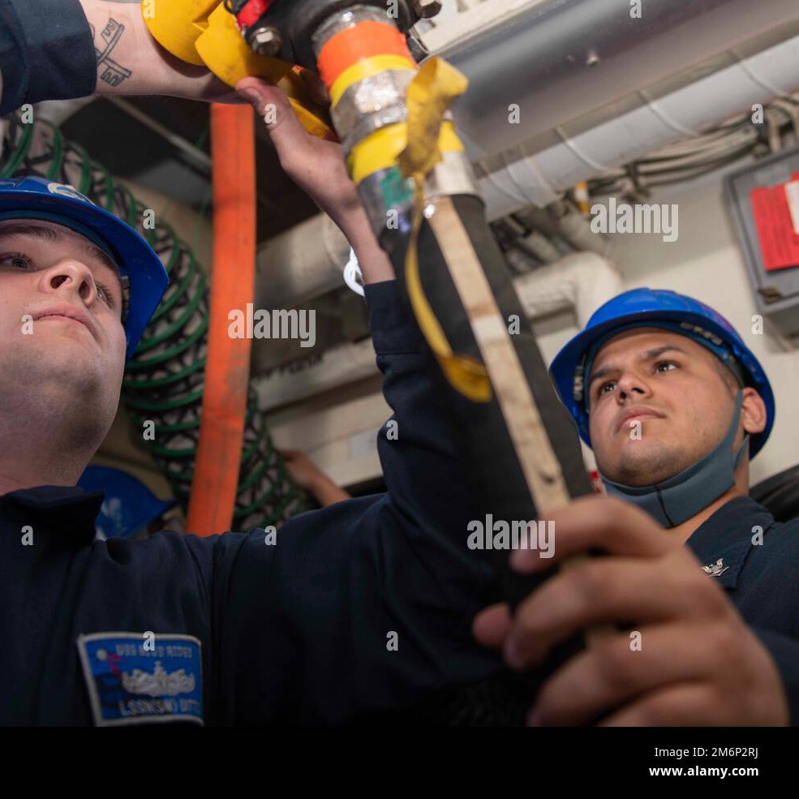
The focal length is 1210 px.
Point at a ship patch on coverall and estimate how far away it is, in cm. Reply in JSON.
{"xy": [142, 676], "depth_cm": 95.0}
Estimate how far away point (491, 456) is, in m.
0.703
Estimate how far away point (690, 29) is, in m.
1.261
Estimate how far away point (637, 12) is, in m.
1.258
